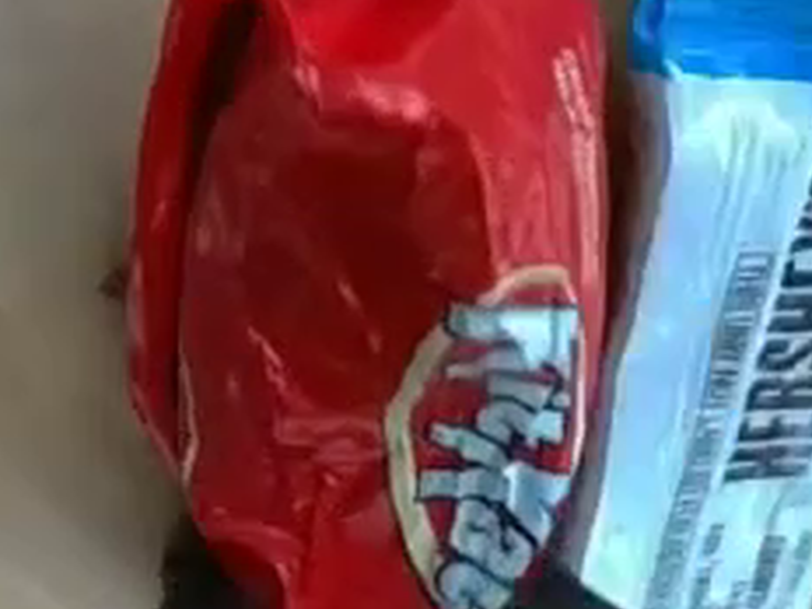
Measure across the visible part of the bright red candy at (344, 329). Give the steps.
Real size: about 3.4 cm
Edge pixels: (132, 311), (596, 351)
Size in pixels = sqrt((596 - 132)^2 + (351 - 311)^2) = 466 px
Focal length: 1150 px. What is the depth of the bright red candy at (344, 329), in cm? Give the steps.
Distance = focal length * real size / size in pixels = 1150 * 3.4 / 466 = 8.4 cm
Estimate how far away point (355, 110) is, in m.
0.071
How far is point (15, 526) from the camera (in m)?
0.102
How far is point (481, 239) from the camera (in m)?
0.076
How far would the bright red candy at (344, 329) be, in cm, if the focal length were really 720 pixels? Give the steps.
Distance = focal length * real size / size in pixels = 720 * 3.4 / 466 = 5.3 cm
